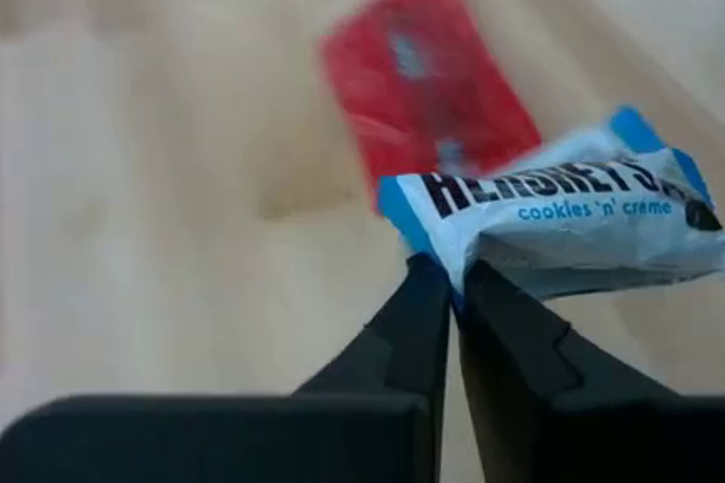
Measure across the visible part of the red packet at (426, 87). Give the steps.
Real size ≈ 6.1 cm
Opposite edges: (353, 129), (486, 53)
Apparent size = √((486 − 353)² + (129 − 53)²) = 153 px
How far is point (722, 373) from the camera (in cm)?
15.1
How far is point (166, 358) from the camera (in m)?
0.161
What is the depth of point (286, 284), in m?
0.171
